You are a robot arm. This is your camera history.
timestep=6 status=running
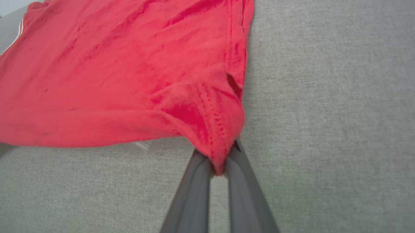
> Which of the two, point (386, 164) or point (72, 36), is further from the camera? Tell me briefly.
Point (72, 36), by depth.
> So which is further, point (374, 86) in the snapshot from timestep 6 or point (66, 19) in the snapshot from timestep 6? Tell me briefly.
Looks like point (66, 19) in the snapshot from timestep 6.
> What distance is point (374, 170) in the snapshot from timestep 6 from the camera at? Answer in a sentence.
The depth is 0.114 meters.
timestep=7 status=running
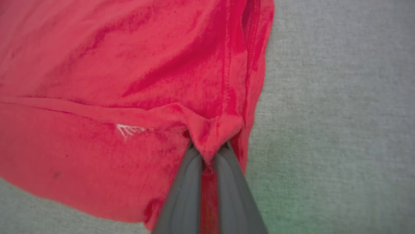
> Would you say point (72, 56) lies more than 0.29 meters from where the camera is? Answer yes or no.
No
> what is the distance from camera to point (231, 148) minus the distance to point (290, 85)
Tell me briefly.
-0.026 meters, approximately.
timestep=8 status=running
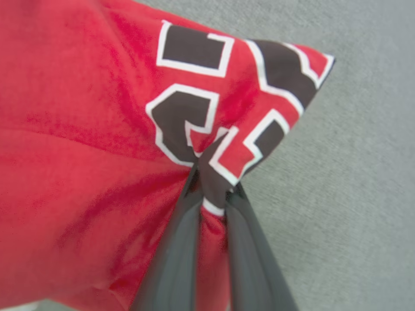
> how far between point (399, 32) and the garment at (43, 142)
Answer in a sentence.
It's about 0.311 meters.
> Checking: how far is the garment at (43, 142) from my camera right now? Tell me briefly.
Roughly 0.094 meters from the viewpoint.
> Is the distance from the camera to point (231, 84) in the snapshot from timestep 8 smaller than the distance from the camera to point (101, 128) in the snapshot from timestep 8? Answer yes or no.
Yes
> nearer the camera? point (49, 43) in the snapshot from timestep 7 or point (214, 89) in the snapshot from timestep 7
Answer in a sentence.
Point (214, 89) in the snapshot from timestep 7 is closest.
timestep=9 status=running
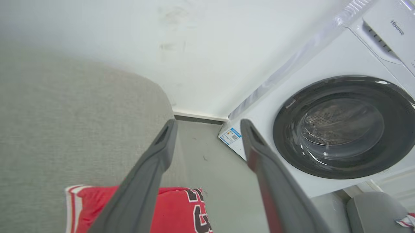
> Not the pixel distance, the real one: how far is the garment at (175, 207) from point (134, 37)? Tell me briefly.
roughly 0.453 meters
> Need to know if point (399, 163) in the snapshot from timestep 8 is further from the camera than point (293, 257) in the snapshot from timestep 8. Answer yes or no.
Yes
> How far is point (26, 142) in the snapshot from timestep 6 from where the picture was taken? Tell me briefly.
Depth: 0.204 meters.
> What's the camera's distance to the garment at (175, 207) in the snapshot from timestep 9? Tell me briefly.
Depth: 0.238 meters.
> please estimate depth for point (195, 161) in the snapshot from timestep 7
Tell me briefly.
Maybe 0.075 meters.
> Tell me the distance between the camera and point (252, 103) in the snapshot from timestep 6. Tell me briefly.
Around 0.149 meters.
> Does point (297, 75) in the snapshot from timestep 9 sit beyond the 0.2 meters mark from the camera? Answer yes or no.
Yes
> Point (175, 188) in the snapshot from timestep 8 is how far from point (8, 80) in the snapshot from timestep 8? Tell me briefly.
approx 0.088 meters
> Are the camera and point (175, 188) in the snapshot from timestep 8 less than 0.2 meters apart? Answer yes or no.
Yes
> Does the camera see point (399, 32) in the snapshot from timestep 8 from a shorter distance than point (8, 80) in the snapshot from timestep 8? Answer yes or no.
No
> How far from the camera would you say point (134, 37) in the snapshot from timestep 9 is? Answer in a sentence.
The depth is 0.455 meters.
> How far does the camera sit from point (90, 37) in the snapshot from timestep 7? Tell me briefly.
Close to 0.129 meters.
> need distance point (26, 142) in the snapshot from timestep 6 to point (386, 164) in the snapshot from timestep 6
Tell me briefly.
Somewhere around 0.339 meters.
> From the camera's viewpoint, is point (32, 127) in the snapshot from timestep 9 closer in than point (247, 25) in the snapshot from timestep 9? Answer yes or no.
Yes
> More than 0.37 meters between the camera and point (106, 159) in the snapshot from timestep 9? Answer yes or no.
No
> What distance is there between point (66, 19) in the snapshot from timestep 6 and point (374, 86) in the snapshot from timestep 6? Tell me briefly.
Approximately 0.406 meters.
